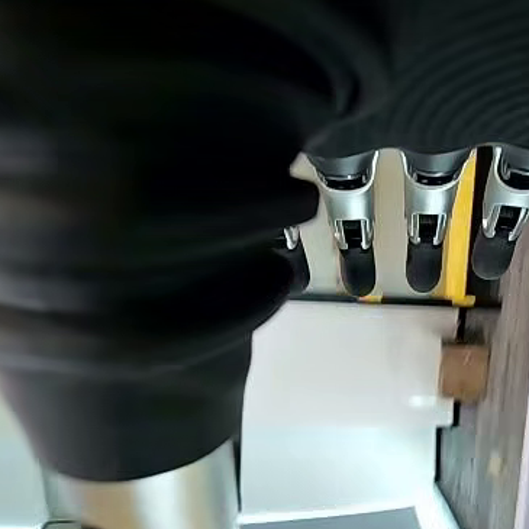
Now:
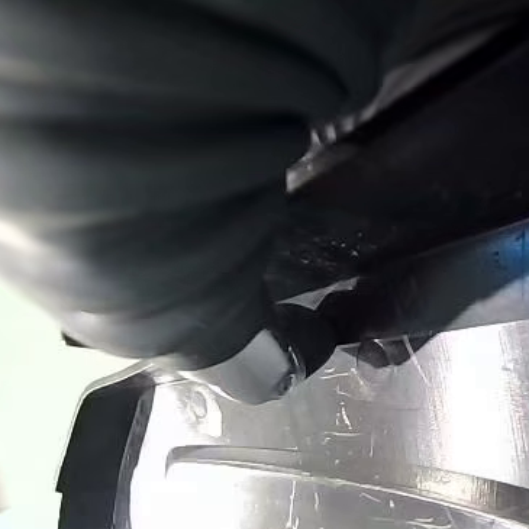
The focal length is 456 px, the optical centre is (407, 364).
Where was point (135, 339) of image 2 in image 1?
moved
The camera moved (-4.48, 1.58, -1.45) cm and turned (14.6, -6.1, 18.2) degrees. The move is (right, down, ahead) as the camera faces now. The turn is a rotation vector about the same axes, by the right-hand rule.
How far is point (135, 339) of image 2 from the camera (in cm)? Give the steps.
Match in image 1: it moved, so can't triangulate
Estimated depth ≈ 7.3 cm
